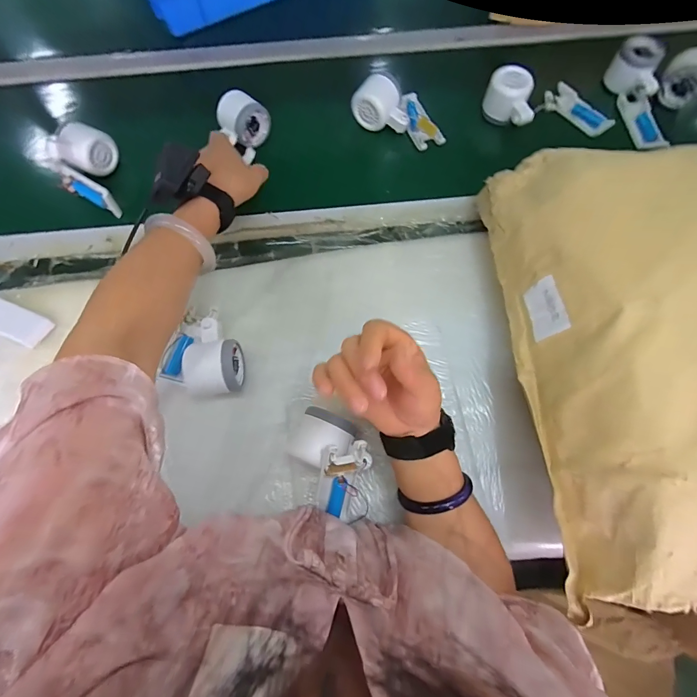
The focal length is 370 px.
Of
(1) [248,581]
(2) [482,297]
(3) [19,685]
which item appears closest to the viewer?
(3) [19,685]

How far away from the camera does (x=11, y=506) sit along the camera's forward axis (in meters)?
0.177

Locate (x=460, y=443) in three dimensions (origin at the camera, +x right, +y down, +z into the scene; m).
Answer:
(0.125, 0.106, 0.414)

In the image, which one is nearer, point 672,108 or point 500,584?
point 500,584

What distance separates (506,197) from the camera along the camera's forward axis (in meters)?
0.436

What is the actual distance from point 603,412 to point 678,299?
112 mm

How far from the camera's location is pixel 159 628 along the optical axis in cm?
18.9

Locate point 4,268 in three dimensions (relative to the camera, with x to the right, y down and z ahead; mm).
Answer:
(-450, -104, 487)

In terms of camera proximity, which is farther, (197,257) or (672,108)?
(672,108)

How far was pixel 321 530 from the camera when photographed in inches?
12.73

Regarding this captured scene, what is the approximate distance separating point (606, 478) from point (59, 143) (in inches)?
28.36

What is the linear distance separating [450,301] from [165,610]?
1.305 feet

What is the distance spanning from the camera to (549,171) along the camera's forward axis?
411mm

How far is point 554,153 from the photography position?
1.377 ft

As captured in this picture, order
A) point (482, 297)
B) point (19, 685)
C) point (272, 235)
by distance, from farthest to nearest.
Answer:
point (272, 235), point (482, 297), point (19, 685)

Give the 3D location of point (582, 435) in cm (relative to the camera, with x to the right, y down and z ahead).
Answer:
(20.4, 7.5, 32.4)

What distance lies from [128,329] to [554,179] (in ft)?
1.455

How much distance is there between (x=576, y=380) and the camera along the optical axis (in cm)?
33.6

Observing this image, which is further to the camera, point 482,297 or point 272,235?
point 272,235

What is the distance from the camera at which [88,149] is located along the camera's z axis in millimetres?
503

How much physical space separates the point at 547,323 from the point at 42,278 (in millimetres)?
617

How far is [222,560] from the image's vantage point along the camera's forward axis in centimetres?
26.2

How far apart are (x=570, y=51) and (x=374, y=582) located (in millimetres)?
783
